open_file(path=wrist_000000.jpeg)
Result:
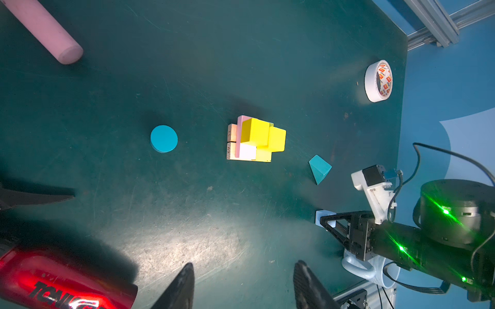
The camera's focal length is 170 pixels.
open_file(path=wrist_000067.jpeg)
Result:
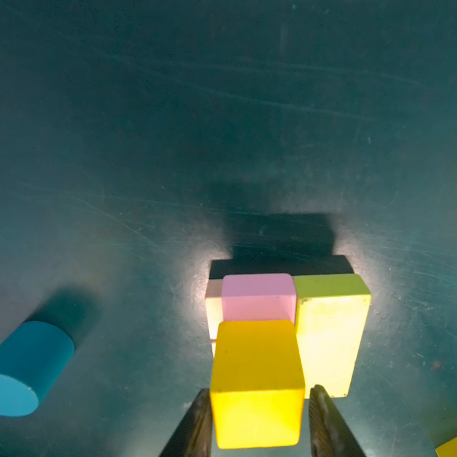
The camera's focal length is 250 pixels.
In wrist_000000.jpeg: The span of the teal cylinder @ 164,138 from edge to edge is 3.0cm.
